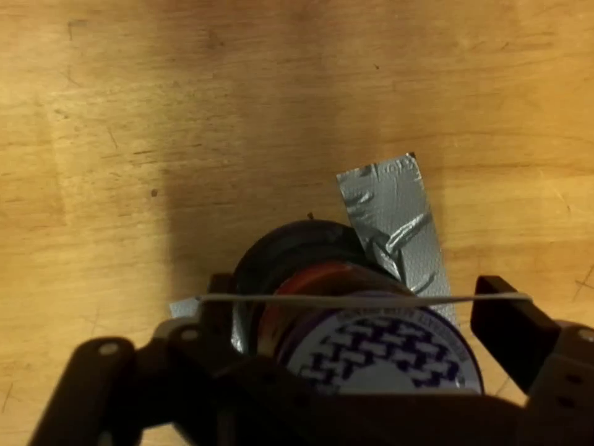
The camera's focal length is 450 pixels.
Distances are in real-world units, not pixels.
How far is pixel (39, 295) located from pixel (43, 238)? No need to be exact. 33 mm
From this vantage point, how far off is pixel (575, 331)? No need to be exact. 122 mm
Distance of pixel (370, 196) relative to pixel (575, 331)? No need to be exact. 155 mm
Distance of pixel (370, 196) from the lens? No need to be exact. 267 mm
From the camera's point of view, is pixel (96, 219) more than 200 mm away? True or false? true
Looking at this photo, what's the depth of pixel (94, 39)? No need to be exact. 245 mm
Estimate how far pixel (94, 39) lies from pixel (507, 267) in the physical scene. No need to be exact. 271 mm
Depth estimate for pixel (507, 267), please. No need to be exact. 279 mm
